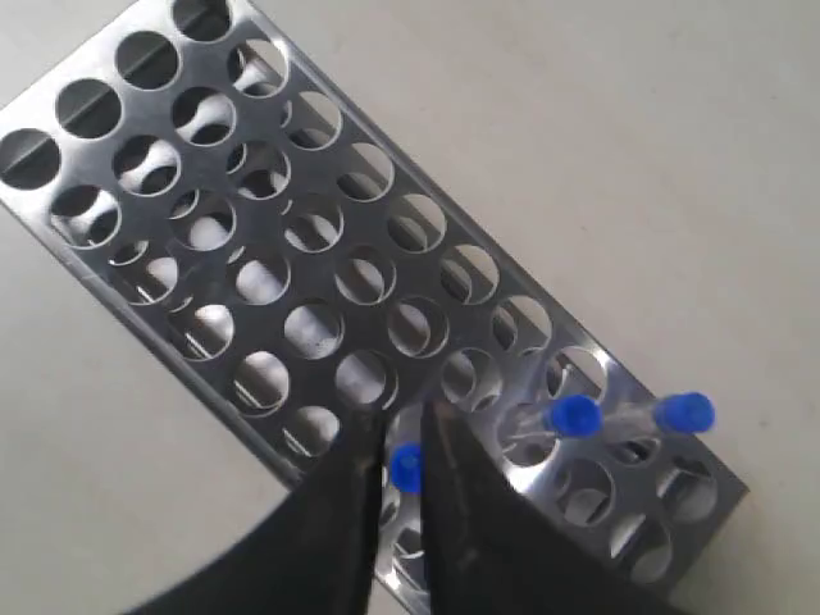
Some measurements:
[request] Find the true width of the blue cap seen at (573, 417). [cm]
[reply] 1.2 cm
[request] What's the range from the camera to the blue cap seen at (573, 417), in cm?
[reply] 18.4 cm
